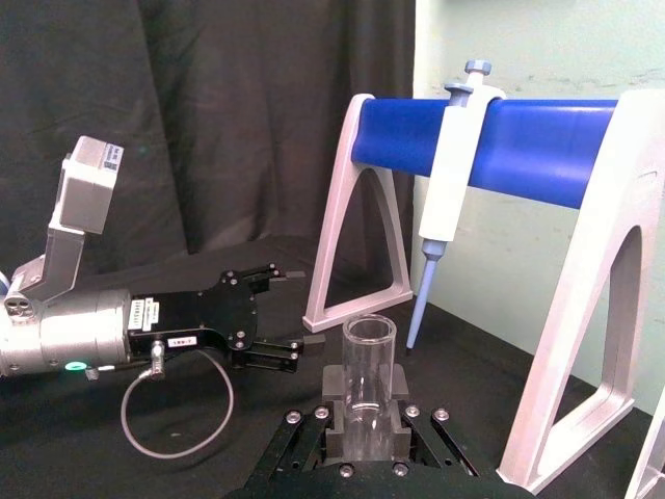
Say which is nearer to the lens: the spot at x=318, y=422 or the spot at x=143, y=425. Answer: The spot at x=318, y=422.
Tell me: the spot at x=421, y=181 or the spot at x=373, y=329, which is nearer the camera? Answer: The spot at x=373, y=329 is the nearer one.
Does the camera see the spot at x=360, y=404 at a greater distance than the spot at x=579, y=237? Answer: no
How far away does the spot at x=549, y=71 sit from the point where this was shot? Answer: Maybe 64.6 centimetres.
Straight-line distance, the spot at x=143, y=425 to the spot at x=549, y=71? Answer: They're about 73.7 centimetres apart.
